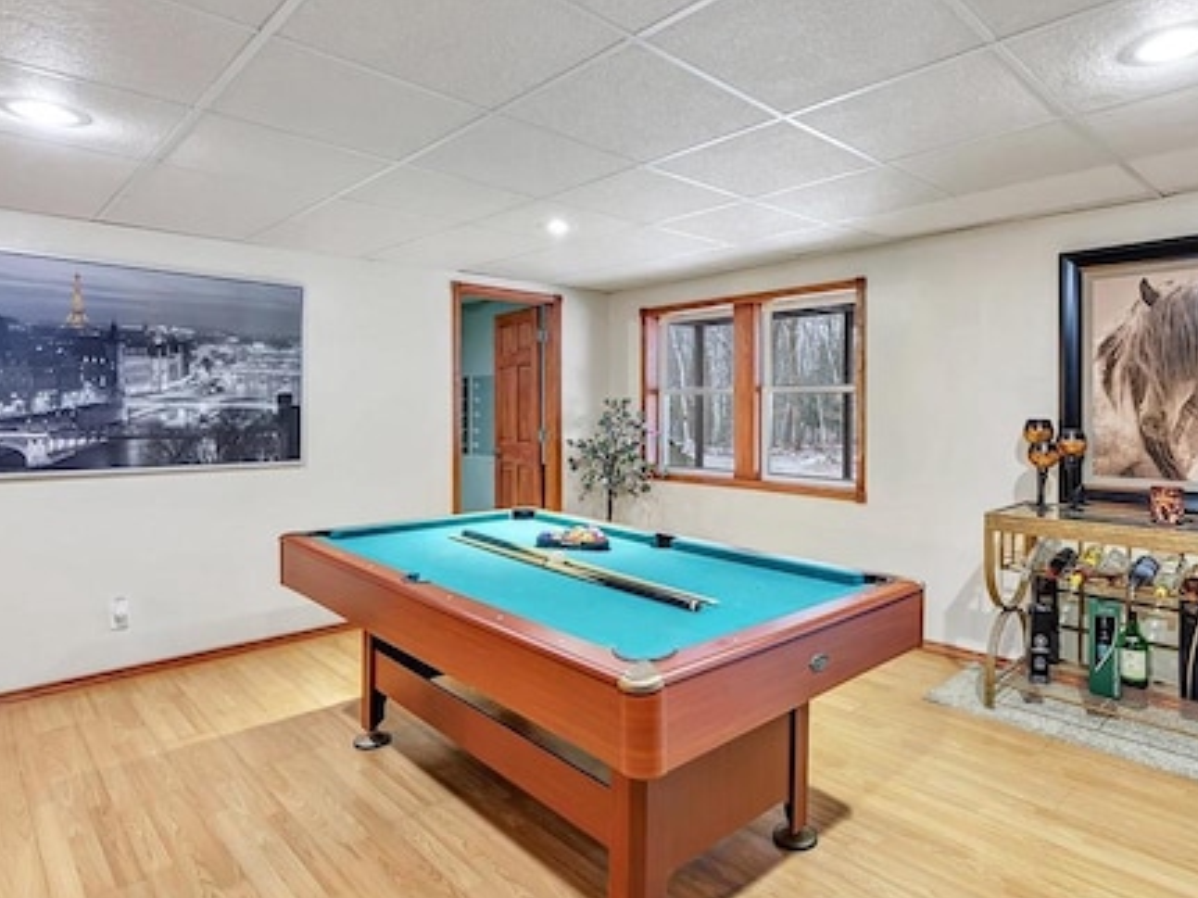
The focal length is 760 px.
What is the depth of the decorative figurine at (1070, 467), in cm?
359.6
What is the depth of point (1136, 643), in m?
3.289
